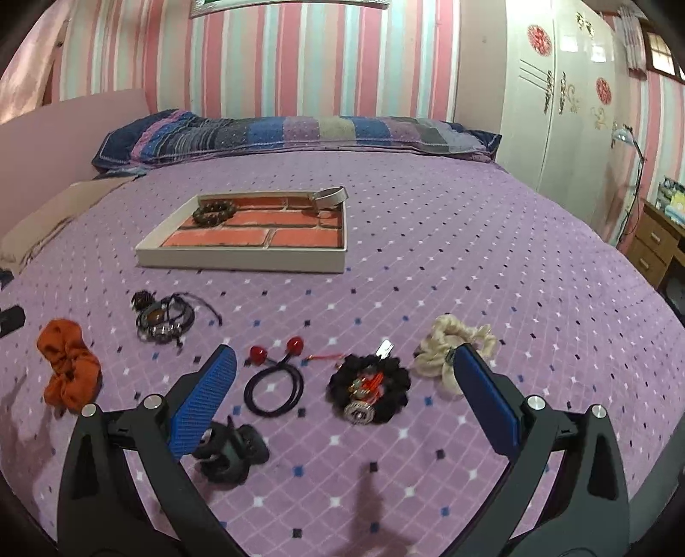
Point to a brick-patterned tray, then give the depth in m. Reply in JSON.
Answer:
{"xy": [240, 260], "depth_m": 0.330}

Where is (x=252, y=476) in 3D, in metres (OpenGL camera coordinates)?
(-0.063, -0.145, -0.139)

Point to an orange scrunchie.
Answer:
[69, 368]

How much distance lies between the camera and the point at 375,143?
109.7 cm

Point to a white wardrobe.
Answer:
(556, 107)

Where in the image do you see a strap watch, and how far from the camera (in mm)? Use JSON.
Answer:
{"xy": [327, 197], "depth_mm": 461}

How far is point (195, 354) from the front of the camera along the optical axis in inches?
8.72

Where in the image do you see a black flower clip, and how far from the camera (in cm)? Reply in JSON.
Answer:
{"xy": [367, 387], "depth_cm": 19.3}

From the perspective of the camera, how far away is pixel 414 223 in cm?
48.9

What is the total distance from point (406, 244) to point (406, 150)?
897mm

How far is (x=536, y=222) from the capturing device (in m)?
0.56

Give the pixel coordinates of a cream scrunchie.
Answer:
(450,349)

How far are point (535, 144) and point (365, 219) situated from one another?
1.43m

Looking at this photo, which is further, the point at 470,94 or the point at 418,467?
the point at 470,94

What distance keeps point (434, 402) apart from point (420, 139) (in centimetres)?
124.1

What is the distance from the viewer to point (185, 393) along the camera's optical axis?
69mm

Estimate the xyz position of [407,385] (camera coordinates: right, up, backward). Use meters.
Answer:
(0.053, -0.090, -0.193)

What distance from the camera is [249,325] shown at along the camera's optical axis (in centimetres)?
26.0

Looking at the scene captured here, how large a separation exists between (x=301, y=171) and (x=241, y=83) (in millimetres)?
1238

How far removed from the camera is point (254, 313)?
27.5 centimetres

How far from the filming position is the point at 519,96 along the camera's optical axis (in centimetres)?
95.9

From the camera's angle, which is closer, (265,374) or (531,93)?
(265,374)

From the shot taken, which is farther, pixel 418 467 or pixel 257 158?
pixel 257 158
